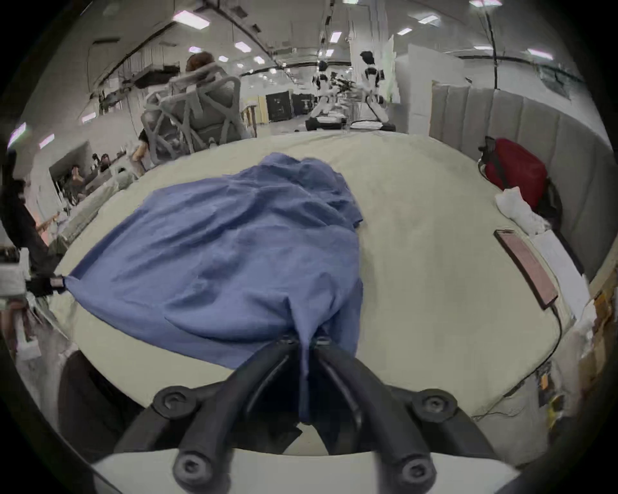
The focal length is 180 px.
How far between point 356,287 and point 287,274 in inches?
2.40

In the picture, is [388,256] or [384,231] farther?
[384,231]

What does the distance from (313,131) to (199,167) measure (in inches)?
24.15

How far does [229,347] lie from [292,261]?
0.306 ft

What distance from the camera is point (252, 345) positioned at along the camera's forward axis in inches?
4.95

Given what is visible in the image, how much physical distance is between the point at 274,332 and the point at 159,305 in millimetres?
126

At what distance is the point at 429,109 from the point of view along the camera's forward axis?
6.179 ft

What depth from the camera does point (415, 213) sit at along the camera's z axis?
264 mm

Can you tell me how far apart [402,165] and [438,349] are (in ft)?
1.487

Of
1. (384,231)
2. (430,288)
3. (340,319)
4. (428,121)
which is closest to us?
(340,319)

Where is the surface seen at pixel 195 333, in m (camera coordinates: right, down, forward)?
(-0.095, 0.072, 0.124)

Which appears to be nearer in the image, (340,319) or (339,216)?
(340,319)

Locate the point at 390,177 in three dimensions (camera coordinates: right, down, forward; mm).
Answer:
(181, -156, 365)

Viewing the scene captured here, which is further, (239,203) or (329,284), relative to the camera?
(239,203)

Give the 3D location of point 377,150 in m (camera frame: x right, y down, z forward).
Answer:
(0.227, -0.321, 0.528)

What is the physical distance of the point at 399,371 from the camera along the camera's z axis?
0.118 metres

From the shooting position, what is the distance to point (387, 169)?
15.84 inches

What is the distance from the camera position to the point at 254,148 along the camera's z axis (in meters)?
0.682

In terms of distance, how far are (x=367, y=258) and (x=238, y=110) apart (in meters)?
1.227

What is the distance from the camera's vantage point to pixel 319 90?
101.01 inches

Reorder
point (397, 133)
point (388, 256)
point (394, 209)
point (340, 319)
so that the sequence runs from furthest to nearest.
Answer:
point (397, 133), point (394, 209), point (388, 256), point (340, 319)

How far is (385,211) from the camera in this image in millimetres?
271

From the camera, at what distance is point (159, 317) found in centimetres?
12.7
